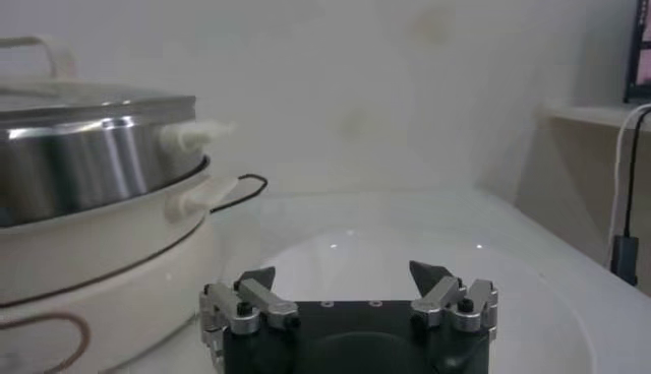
> How long would a straight line from the surface at x=513, y=220 to the surface at x=99, y=34 be? Report lengths in inches.
31 inches
> Can you tell if the surface at x=359, y=351 is closer to the camera than the surface at x=99, y=34?
yes
> Say whether the surface at x=354, y=203 is located less than 50 inches from the camera that shot this.
yes
